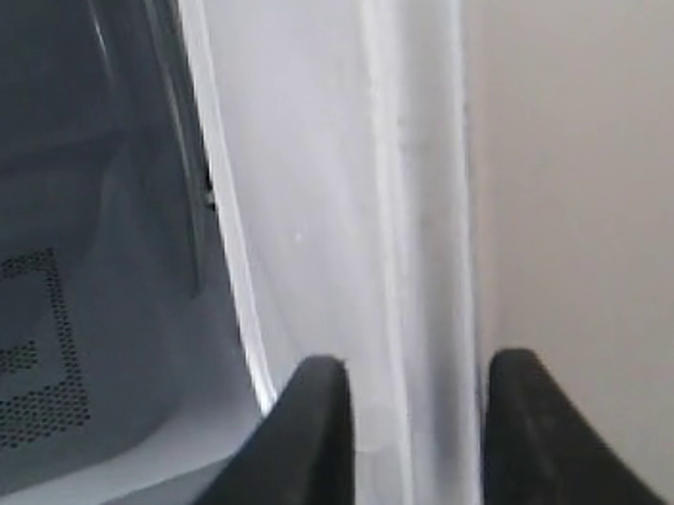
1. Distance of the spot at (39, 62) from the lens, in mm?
532 mm
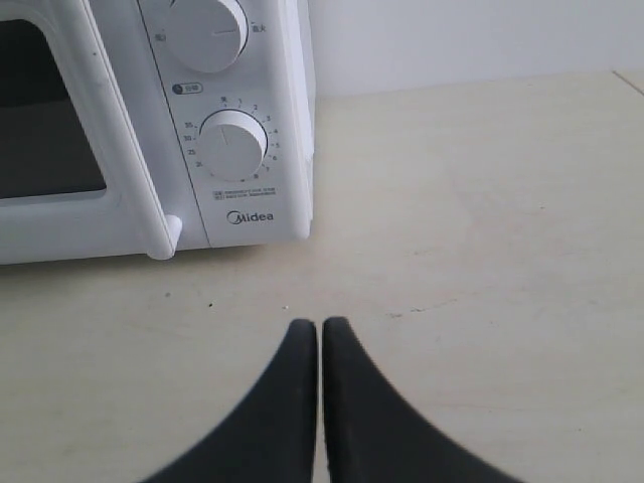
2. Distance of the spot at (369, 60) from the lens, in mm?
627 mm
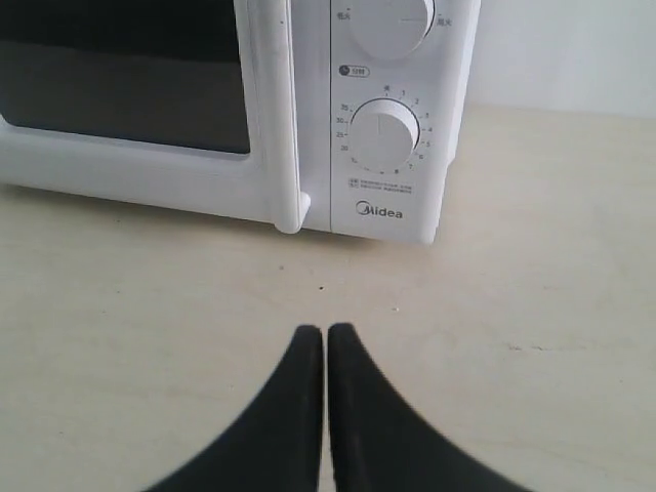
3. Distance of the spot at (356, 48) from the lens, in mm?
305 mm
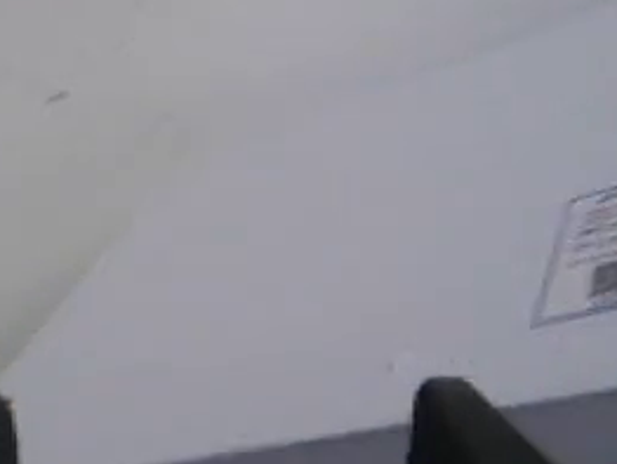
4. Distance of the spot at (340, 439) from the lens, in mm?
330 mm
